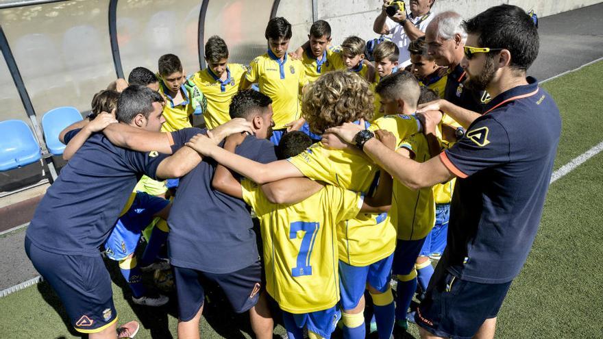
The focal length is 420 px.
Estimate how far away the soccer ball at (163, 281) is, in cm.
421.5
